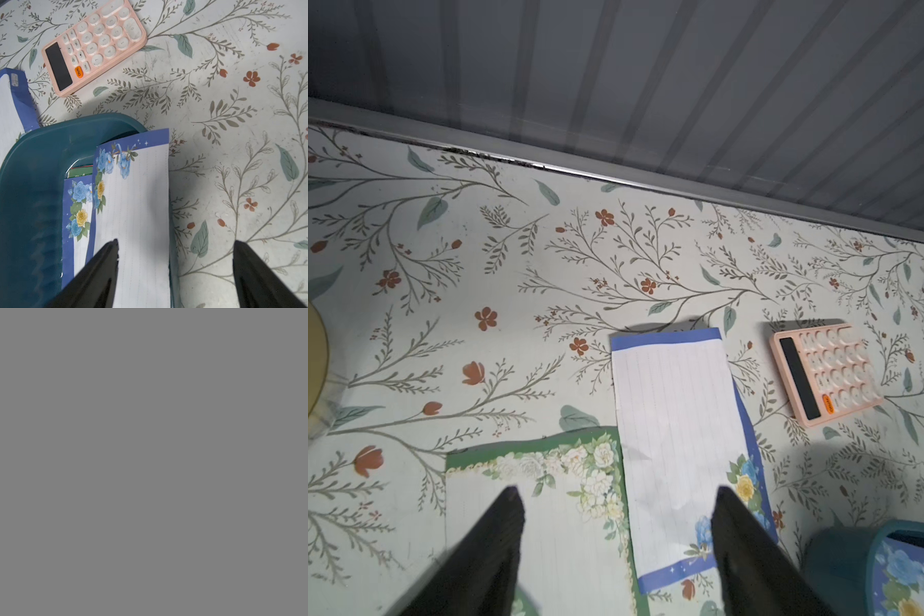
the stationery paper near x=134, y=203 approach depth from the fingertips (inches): 1.9
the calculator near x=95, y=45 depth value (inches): 9.1
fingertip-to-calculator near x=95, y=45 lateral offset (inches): 4.4 left
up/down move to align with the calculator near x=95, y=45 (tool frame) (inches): 4.1 up
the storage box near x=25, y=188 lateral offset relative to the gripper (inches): 6.3 left
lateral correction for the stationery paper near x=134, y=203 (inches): 1.4 left
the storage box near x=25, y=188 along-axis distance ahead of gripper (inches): 3.3
